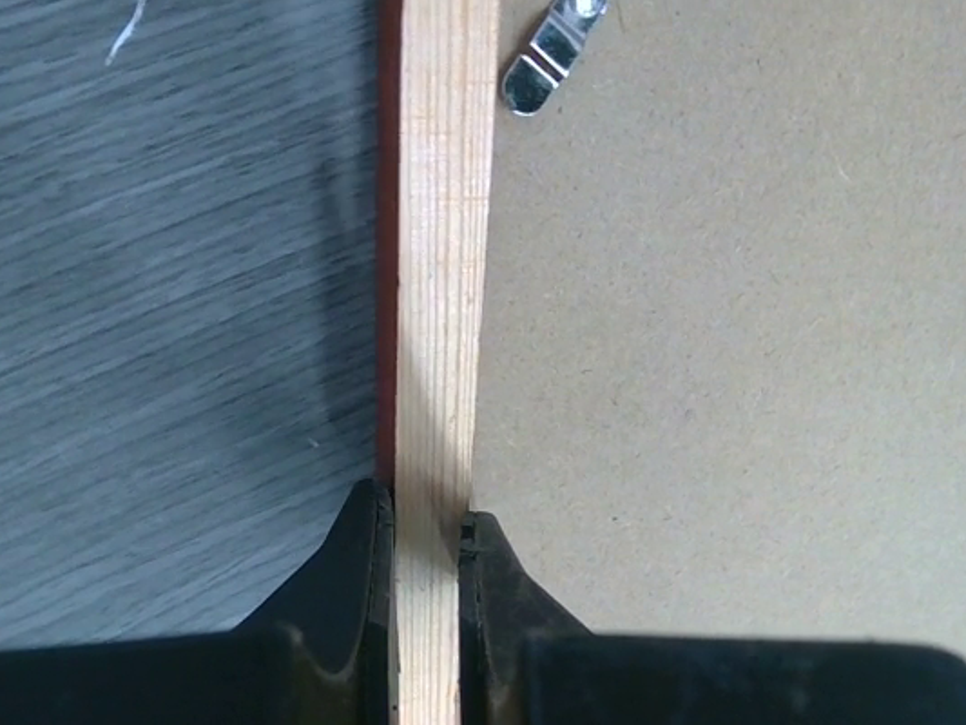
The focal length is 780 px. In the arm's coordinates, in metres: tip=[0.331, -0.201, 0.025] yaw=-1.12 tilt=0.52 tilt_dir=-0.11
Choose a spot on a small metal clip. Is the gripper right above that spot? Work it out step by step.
Small metal clip: pixel (542, 66)
Going straight down, the gripper lands at: (421, 491)
Offset right in the picture ≈ 0.020 m
Offset up in the picture ≈ 0.079 m
Picture right, in the arm's axes = (cos(yaw), sin(yaw)) = (cos(-1.12), sin(-1.12)) = (0.436, -0.900)
Picture up, in the arm's axes = (-sin(yaw), cos(yaw)) = (0.900, 0.436)
Move = offset right × picture right + offset up × picture up = 0.020 × (0.436, -0.900) + 0.079 × (0.900, 0.436) = (0.080, 0.016) m
Target = tip + move = (0.331, -0.201) + (0.080, 0.016) = (0.411, -0.185) m
Distance to move = √(0.080² + 0.016²) = 0.082 m
Lined up (within 0.02 m)? 0.082 ≥ 0.02, so no
